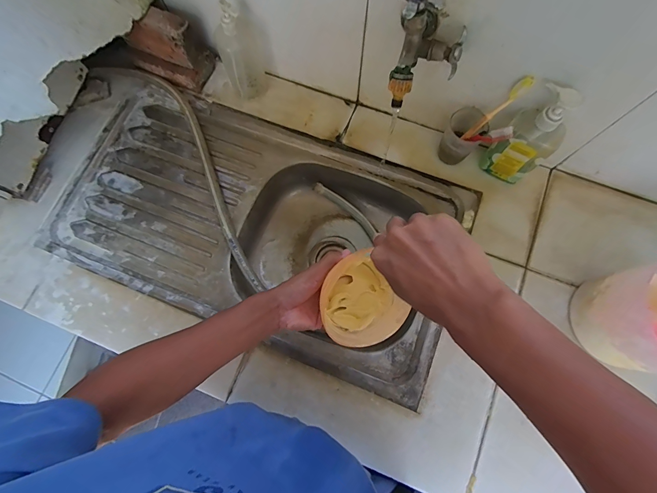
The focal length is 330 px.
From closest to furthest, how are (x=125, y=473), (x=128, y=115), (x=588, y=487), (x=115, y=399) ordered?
(x=588, y=487), (x=125, y=473), (x=115, y=399), (x=128, y=115)

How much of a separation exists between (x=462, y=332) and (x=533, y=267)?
447 mm

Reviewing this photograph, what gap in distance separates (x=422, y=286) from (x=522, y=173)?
444mm

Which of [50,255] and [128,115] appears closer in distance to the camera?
[50,255]

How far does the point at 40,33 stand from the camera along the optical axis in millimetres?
456

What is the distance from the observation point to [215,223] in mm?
628

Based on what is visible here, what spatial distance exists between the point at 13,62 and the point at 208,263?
378 mm

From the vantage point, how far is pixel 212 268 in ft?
1.964

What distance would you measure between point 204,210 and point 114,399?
0.357m

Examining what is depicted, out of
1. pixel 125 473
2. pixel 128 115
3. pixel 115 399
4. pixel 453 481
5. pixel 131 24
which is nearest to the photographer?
pixel 125 473

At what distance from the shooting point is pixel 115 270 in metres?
0.596

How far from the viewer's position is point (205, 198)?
63.2cm

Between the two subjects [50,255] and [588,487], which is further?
[50,255]

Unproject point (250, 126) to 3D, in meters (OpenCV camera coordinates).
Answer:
(-0.160, -0.246, 0.677)

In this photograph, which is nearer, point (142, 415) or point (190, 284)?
point (142, 415)

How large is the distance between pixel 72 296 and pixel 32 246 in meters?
0.130

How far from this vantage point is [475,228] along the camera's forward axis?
1.999 ft

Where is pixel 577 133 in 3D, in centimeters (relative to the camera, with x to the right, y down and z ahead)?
(41.0, -18.5, 54.0)

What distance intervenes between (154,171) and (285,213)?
27.1 cm

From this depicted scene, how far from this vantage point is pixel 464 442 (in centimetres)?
51.7

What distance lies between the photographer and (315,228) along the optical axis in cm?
73.1

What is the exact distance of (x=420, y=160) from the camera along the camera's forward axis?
0.638 m

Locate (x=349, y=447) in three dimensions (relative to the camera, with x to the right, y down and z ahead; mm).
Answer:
(33, 309, 504)
